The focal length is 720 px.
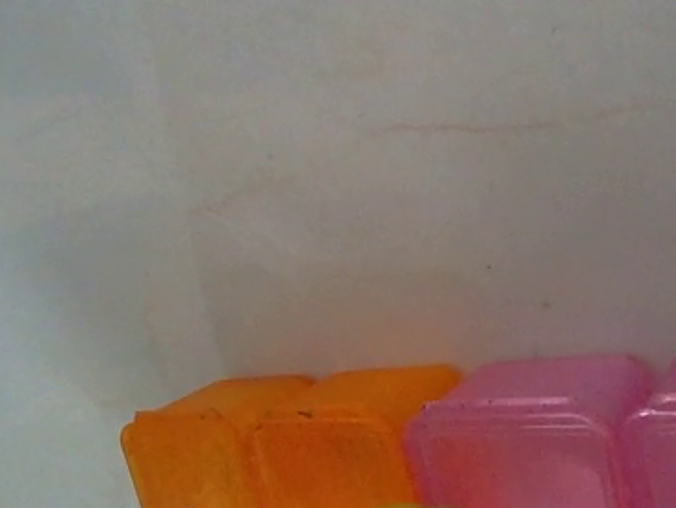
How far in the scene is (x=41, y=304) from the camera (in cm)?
17.1

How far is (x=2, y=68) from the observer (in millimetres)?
158

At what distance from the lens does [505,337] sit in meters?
0.103

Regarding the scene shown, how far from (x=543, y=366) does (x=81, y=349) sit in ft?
0.363

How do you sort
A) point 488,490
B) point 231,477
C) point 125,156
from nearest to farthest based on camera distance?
point 488,490
point 231,477
point 125,156

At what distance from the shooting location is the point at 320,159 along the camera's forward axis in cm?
11.5

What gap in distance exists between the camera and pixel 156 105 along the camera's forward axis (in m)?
0.134

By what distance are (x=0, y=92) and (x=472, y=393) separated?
0.405ft

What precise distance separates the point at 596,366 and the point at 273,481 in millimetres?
50

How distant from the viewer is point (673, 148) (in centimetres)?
8.3

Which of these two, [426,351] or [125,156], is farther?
[125,156]

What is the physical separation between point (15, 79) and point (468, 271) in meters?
0.107

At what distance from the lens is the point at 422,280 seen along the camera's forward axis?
0.358 feet

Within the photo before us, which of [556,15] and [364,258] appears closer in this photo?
[556,15]

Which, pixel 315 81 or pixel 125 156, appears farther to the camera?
pixel 125 156

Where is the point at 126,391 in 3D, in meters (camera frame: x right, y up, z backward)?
(-0.045, -0.030, -0.161)

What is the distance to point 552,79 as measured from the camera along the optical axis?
90 mm

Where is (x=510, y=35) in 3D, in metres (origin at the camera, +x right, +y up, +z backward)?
(0.022, 0.028, -0.092)

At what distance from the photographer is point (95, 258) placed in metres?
0.155

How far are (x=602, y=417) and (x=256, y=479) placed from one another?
5.4cm

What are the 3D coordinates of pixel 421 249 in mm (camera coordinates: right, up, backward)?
(13, 1, -108)

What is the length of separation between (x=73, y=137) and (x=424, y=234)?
0.080 m

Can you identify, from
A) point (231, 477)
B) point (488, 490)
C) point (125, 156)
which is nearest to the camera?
point (488, 490)
